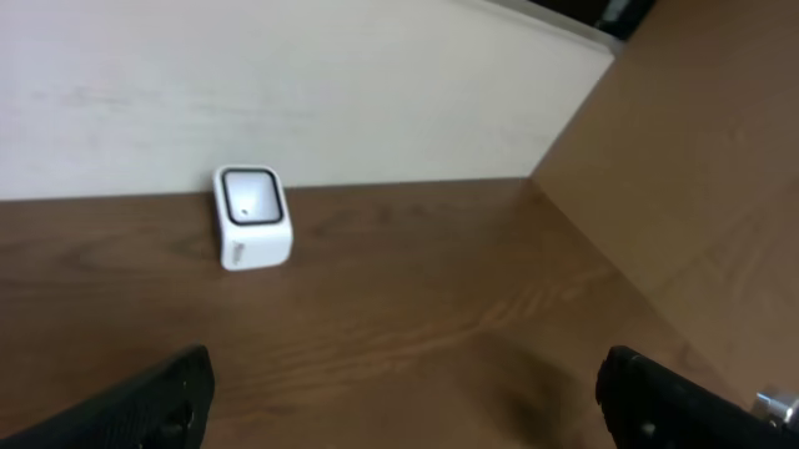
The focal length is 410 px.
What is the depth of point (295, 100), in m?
0.563
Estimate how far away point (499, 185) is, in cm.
102.5
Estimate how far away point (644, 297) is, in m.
0.927
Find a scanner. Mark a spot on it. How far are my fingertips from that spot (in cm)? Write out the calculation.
Where the fingertips would meet: pixel (398, 368), depth ≈ 9.5 cm
Scanner: pixel (254, 215), depth ≈ 51.6 cm
Forward = object depth − fingertip depth = 51.6 − 9.5 = 42.1 cm
Right of the fingertips ≈ -18.9 cm
Down from the fingertips ≈ -4.7 cm
Distance = √(forward² + right² + down²) = √(42.1² + (-18.9)² + (-4.7)²) = 46.4 cm
